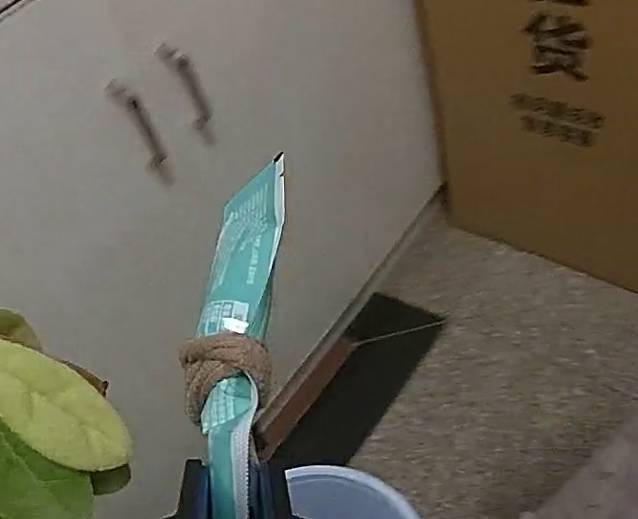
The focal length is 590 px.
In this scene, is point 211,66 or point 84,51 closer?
point 84,51

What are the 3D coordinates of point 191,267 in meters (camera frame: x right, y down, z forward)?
(-0.143, 0.008, 0.656)

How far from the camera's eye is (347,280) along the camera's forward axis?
0.956 m

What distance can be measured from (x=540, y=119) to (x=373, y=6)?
12.12 inches

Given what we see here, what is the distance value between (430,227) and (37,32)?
34.39 inches

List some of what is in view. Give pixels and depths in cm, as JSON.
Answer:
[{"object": "cardboard box", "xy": [557, 19], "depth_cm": 73.1}, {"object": "pale blue bin", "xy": [364, 517], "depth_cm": 62.7}, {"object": "green cloth", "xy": [10, 449], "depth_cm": 14.0}, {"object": "teal wrapper", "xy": [246, 262], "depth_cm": 15.1}]

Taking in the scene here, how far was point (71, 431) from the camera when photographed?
0.503 ft

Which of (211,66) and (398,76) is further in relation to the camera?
(398,76)

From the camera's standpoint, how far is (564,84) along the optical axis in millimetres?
797

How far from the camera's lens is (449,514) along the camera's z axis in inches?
30.19

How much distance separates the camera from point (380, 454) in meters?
0.858

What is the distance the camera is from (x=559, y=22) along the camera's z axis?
73.2cm

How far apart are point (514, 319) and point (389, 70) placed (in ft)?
1.501

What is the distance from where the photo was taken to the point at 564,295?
0.988m

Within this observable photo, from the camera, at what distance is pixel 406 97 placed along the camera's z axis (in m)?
0.939

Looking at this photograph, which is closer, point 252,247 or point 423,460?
point 252,247

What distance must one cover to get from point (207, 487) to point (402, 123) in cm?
90.2

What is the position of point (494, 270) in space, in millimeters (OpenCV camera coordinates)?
(324, 15, 1059)
